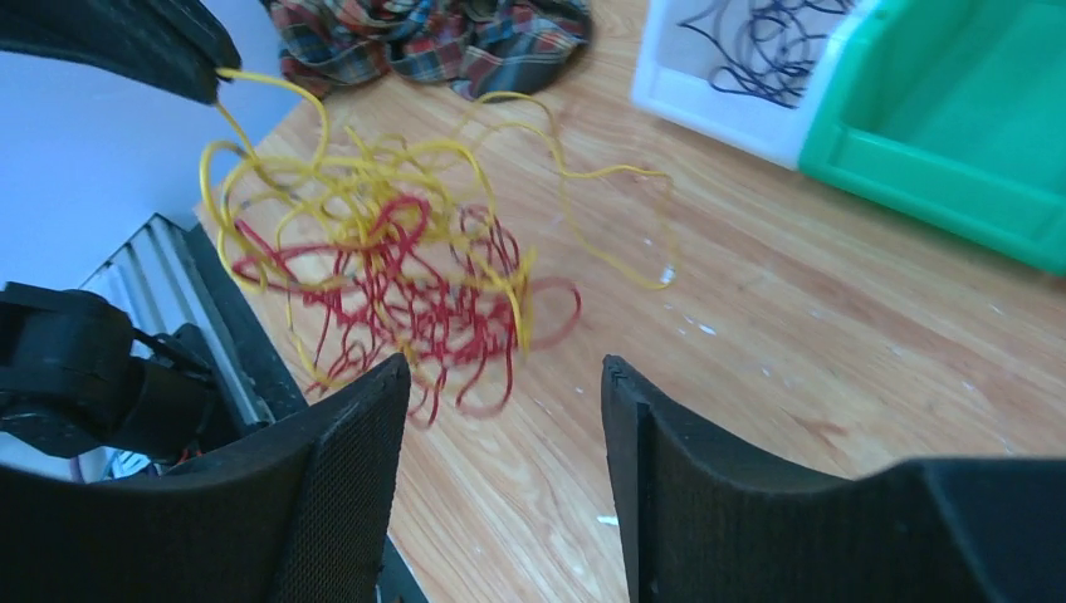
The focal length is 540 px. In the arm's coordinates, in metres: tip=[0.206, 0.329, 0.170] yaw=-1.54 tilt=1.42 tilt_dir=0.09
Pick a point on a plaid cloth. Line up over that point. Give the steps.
Plaid cloth: at (483, 44)
Spot straight below the gripper: (635, 486)
Error right in the image ≈ -0.088 m
Error up in the image ≈ 0.373 m
Image right, in the arm's axes = (cos(yaw), sin(yaw)) = (cos(-1.54), sin(-1.54)) = (0.031, -1.000)
Image up, in the arm's axes = (-sin(yaw), cos(yaw)) = (1.000, 0.031)
Move = error right · image right + error up · image up = -0.088 · (0.031, -1.000) + 0.373 · (1.000, 0.031) = (0.370, 0.100) m
New position = tip + move = (0.206, 0.329) + (0.370, 0.100) = (0.576, 0.429) m
Distance to move = √(0.370² + 0.100²) = 0.383 m
Already lined up (within 0.02 m)? 0.383 ≥ 0.02, so no
